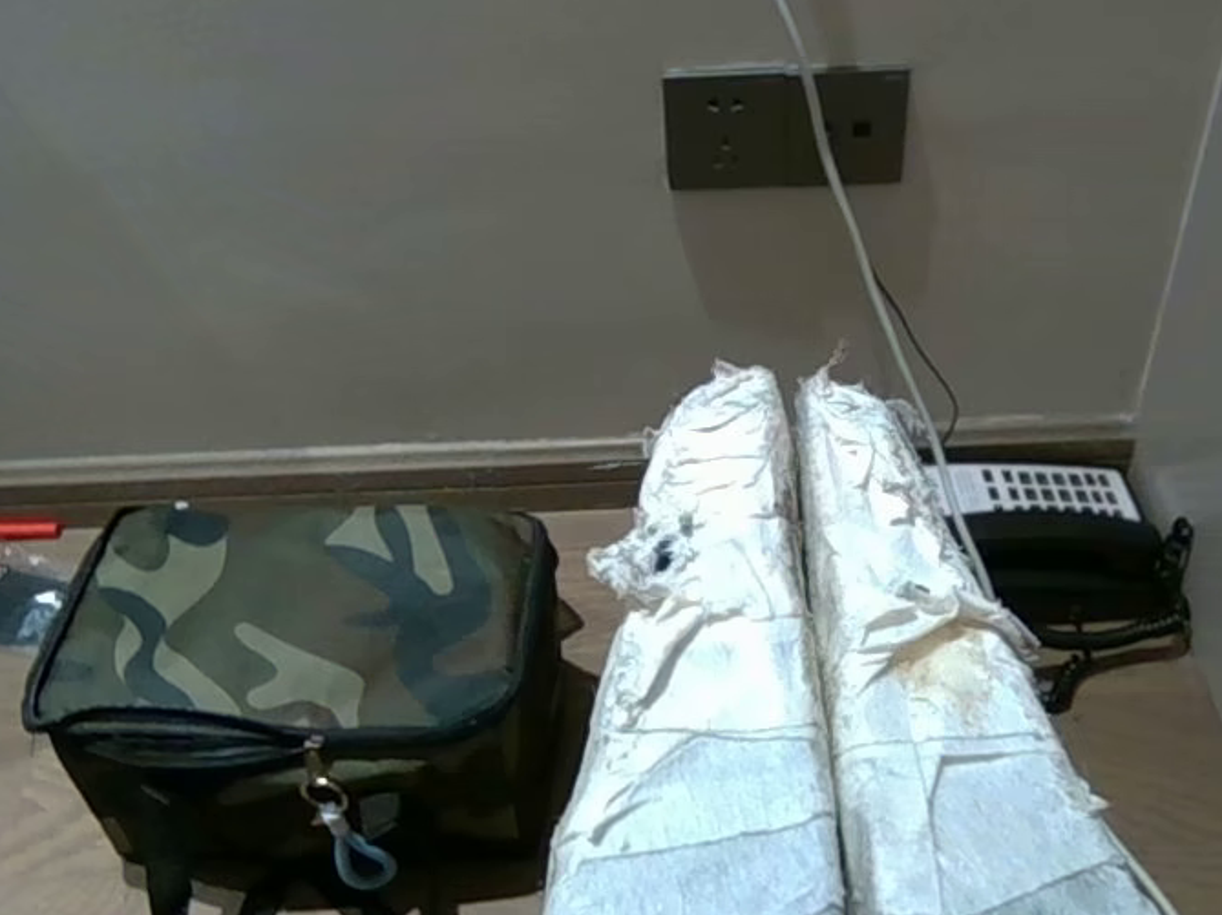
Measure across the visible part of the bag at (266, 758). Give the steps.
Actual size: about 30.6 cm
Edge pixels: (61, 758), (550, 758)
Size in pixels = 550 - 61 = 489 px
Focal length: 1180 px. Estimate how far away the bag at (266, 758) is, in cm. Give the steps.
Distance from the camera = focal length * actual size / size in pixels = 1180 * 30.6 / 489 = 73.8 cm
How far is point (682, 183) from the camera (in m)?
0.88
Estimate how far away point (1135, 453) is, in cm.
105.4
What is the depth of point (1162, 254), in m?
0.94
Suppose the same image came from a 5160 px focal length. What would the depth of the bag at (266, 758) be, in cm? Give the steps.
Distance from the camera = focal length * actual size / size in pixels = 5160 * 30.6 / 489 = 322.9 cm
